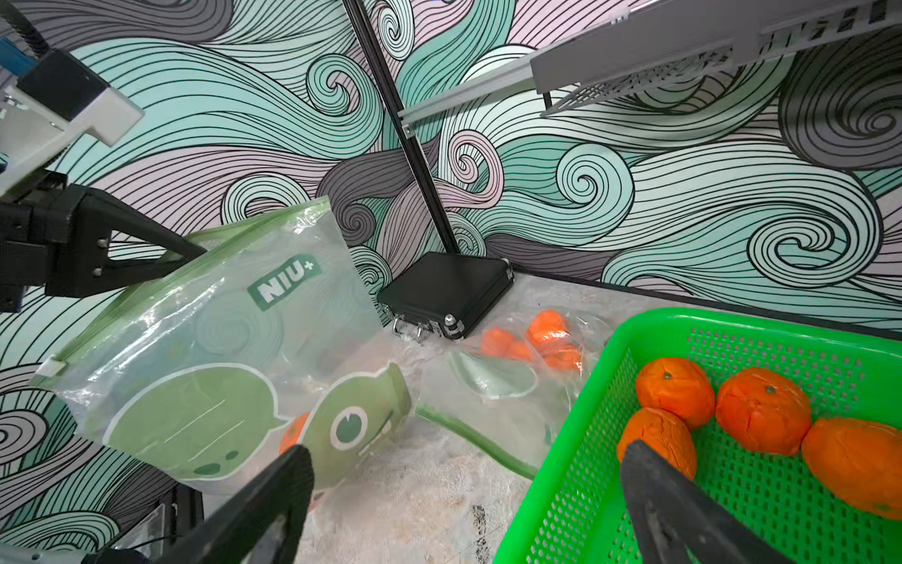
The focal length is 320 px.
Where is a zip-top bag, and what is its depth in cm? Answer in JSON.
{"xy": [210, 351], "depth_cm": 25.7}
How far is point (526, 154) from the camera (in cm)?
63.1
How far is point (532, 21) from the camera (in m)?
0.49
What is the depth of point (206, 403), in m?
0.26
